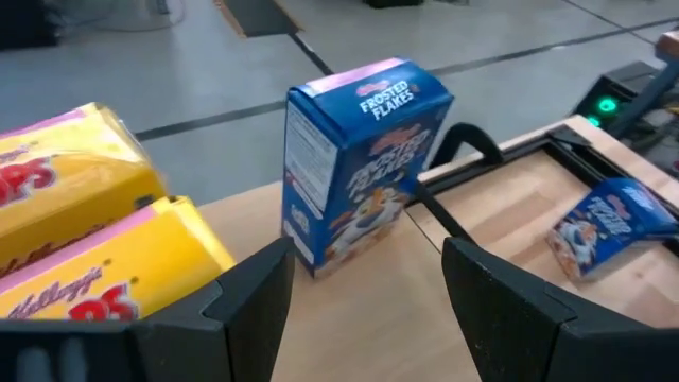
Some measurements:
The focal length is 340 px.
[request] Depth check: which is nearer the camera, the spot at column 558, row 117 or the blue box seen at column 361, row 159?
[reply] The blue box seen at column 361, row 159
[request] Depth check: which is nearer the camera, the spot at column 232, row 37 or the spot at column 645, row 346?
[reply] The spot at column 645, row 346
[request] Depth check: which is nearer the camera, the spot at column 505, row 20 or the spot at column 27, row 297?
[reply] The spot at column 27, row 297
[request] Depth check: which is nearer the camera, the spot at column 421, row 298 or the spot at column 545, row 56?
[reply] The spot at column 421, row 298
